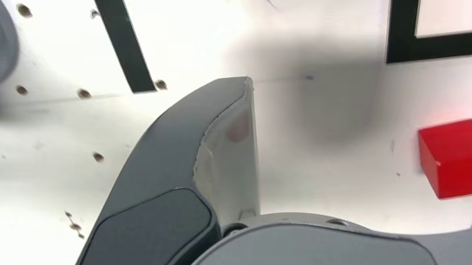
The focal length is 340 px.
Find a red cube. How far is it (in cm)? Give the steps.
Pixel: (460, 158)
Edges: (454, 122), (466, 194)
Size in the image = sqrt((466 - 454)^2 + (194 - 122)^2) = 73 px
Physical size: about 5.3 cm
Depth = focal length * physical size / size in the image = 340 * 5.3 / 73 = 24.7 cm
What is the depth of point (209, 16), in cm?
22.5
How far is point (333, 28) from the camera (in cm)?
22.4
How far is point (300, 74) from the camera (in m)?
0.244
